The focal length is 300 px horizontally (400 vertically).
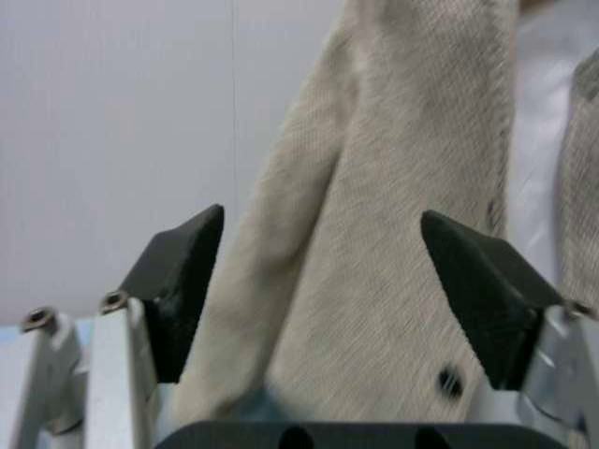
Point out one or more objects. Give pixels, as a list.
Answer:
- cardigan (374, 234)

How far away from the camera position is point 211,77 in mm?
520

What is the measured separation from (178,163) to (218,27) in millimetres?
187

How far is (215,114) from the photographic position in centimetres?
53.5

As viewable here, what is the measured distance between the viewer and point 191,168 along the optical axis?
1.796ft

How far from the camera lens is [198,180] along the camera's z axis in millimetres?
554

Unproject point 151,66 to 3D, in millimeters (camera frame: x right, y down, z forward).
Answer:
(-240, -197, 498)

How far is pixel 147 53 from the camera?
0.49 meters

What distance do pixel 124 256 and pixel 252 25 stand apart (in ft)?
1.26

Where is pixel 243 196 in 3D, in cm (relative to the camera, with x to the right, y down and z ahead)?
(-9.9, -4.1, 57.3)

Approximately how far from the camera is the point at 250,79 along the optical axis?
0.54 m

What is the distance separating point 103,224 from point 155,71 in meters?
0.22

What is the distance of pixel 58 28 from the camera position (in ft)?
1.54

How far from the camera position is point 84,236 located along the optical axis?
533 mm

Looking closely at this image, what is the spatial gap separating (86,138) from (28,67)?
0.10 metres
